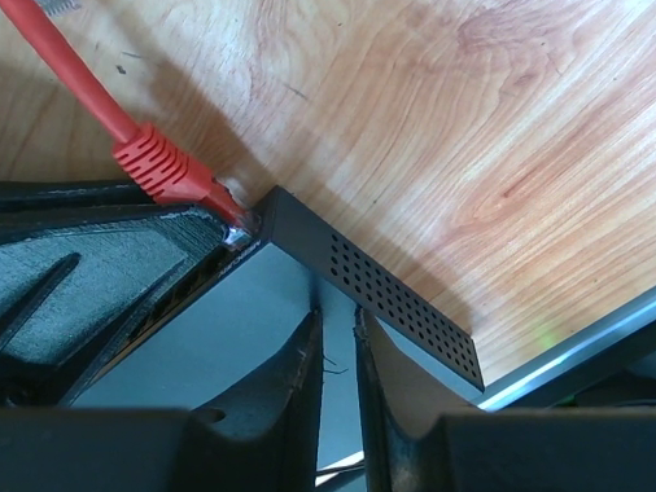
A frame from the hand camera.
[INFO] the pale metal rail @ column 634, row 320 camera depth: 183 mm
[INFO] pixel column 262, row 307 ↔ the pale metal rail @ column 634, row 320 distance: 139 mm
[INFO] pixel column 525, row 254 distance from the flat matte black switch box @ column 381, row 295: 51 mm
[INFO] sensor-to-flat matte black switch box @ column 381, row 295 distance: 157 mm
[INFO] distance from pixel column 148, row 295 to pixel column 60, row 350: 29 mm
